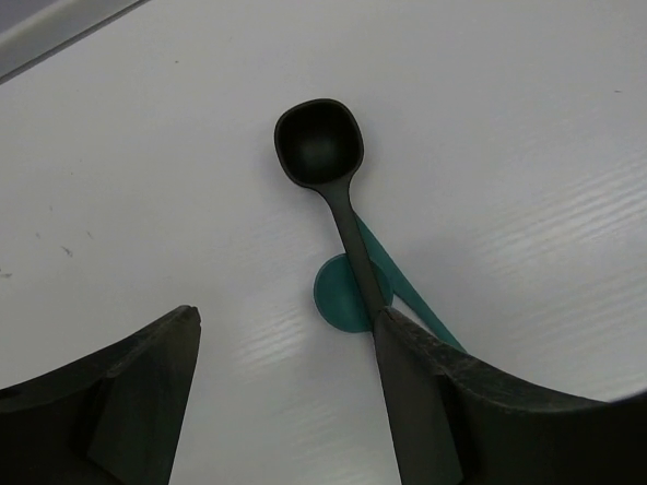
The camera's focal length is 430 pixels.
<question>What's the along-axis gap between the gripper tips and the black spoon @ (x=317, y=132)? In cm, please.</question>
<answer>12.0 centimeters from the fingertips.</answer>
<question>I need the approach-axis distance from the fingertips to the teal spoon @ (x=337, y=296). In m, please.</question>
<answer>About 0.051 meters.</answer>
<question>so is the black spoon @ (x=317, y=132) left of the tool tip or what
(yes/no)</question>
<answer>no</answer>
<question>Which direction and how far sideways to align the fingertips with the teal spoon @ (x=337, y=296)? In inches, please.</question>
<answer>About 1.0 inches to the right, I think.</answer>
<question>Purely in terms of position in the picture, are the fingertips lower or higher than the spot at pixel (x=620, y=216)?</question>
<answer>The fingertips are lower in the picture.</answer>
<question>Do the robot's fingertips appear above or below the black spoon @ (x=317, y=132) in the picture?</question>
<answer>The robot's fingertips appear below the black spoon @ (x=317, y=132) in the picture.</answer>
